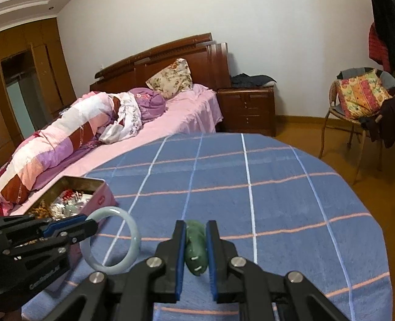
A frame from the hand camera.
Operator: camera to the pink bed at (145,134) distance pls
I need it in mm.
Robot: ~1041 mm
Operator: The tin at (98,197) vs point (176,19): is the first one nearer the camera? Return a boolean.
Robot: True
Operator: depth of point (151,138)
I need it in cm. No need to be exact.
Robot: ~98 cm
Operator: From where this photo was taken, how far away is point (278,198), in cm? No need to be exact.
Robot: ~23 cm
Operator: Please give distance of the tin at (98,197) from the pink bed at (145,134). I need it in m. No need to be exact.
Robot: ~0.82 m
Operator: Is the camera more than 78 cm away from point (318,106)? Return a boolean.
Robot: True
